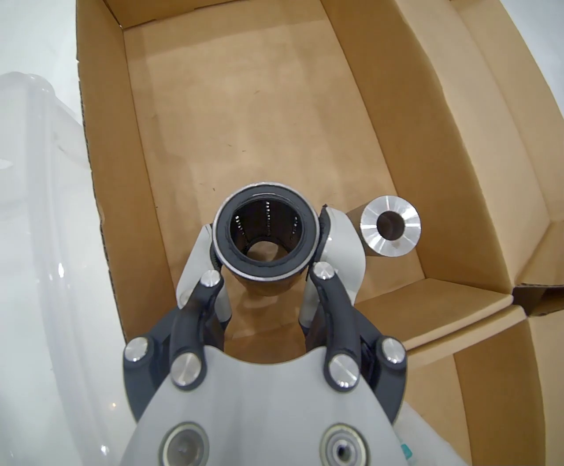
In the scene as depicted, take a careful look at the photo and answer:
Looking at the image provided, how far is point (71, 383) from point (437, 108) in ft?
1.12

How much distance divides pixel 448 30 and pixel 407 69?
3.63 inches

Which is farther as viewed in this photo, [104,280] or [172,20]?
[172,20]

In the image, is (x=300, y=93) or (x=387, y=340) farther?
(x=300, y=93)

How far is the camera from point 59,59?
188 mm

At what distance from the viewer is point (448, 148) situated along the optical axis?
128mm

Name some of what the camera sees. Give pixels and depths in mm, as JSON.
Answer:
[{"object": "cylindrical linear bearing", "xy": [265, 269], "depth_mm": 99}, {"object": "silver metal sleeve", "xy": [374, 238], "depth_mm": 125}]

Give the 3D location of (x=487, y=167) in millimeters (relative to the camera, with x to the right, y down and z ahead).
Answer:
(136, -37, 123)

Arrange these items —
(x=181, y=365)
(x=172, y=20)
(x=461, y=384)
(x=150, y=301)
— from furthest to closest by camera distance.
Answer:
1. (x=172, y=20)
2. (x=461, y=384)
3. (x=150, y=301)
4. (x=181, y=365)

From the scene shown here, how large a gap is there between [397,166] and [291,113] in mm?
103

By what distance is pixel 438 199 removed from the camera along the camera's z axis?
0.473ft

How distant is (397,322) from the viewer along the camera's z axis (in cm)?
12.3

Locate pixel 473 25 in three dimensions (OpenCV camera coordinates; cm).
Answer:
(25.3, -25.3, 22.7)

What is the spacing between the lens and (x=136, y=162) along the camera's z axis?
0.16 metres

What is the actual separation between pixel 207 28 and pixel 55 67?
0.519 ft

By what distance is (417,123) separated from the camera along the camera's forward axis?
145 millimetres

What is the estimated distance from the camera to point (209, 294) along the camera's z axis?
82mm

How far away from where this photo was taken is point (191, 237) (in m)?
0.17
